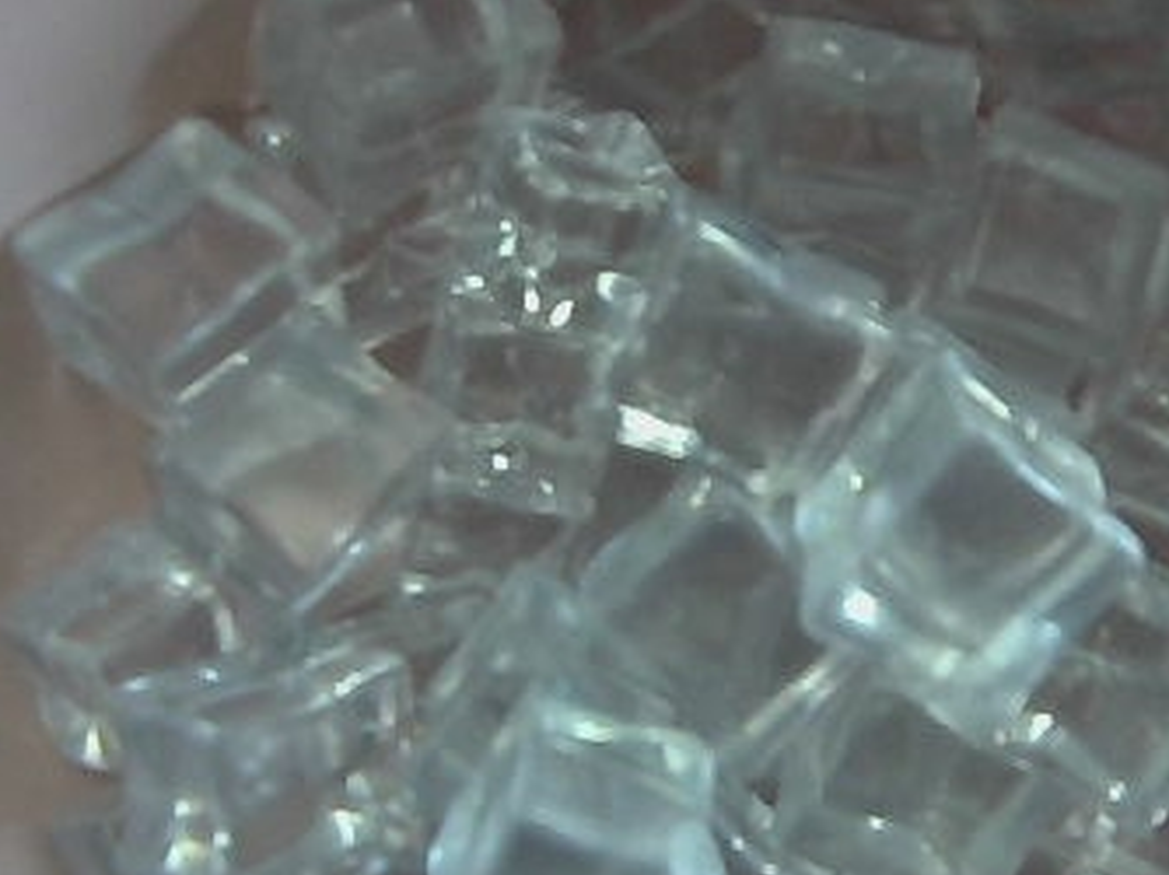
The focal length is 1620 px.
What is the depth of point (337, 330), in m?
0.169
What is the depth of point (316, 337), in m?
0.168
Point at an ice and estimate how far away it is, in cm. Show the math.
Position in the image: (194, 243)
Edge pixels: (53, 349), (285, 180)
Size in pixels = sqrt((285 - 53)**2 + (349 - 180)**2) = 287 px
Actual size ~ 2.9 cm
Depth = focal length * actual size / size in pixels = 1620 * 2.9 / 287 = 16.4 cm
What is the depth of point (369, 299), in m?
0.169
